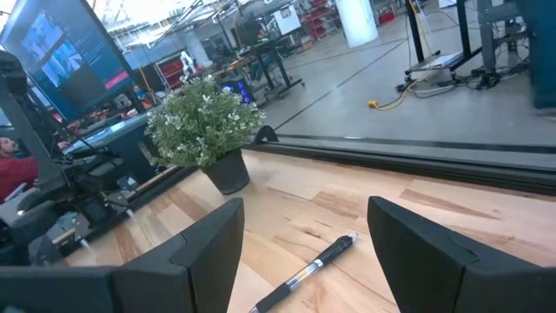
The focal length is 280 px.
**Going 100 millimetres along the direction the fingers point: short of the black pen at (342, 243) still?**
yes

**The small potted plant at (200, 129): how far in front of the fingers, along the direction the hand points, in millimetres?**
About 358 millimetres, forward only.

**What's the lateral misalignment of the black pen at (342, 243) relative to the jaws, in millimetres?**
Estimate: 59 millimetres right.

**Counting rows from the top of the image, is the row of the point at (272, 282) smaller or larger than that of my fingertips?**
The row number is larger for the point at (272, 282).

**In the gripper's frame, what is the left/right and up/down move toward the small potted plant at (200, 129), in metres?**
Go 0.142 metres left and 0.065 metres down.

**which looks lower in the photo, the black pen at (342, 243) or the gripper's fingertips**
In the photo, the black pen at (342, 243) appears lower than the gripper's fingertips.

